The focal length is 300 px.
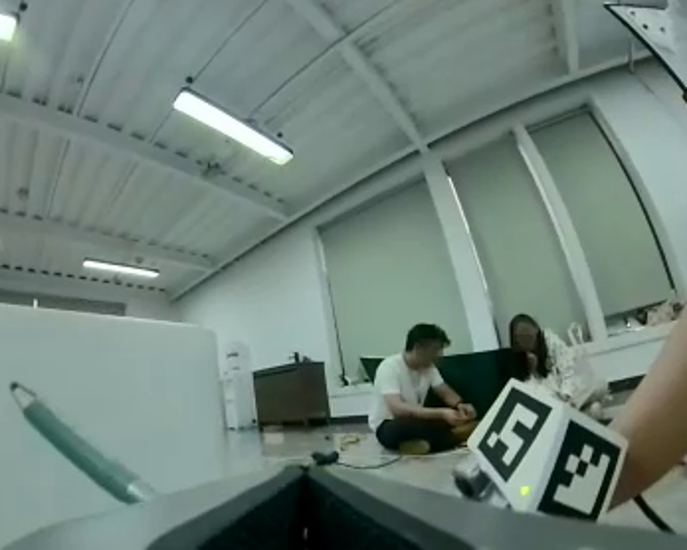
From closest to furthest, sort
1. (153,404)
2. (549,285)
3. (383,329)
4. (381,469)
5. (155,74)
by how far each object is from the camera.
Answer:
(153,404) → (381,469) → (155,74) → (549,285) → (383,329)

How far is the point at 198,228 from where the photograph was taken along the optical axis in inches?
152.83

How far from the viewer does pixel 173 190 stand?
3.114 m

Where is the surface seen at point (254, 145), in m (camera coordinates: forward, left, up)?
(2.450, 0.733, 1.131)

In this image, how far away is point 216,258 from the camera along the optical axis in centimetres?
456.7

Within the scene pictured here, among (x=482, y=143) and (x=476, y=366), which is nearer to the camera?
(x=476, y=366)

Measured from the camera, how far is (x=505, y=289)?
261.6 cm

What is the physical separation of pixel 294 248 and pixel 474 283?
2.262 meters

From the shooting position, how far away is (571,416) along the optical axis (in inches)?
5.57

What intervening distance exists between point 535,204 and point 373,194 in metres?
1.676

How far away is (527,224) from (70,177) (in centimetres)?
452.3

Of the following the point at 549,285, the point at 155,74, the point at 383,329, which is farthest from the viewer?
the point at 383,329

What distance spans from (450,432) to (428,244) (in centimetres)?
204.5

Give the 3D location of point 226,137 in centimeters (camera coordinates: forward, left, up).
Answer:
(266.5, 107.2, 134.7)

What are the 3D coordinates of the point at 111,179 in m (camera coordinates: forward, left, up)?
(2.645, 2.410, 1.130)

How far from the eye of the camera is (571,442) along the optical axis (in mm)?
134

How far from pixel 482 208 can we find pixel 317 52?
198.9 cm

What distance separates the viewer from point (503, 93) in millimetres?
2551

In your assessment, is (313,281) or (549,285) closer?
(549,285)

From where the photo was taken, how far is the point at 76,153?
86.49 inches

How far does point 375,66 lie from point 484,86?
1.094m

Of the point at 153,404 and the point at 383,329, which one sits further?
the point at 383,329

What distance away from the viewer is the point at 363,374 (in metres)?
3.174
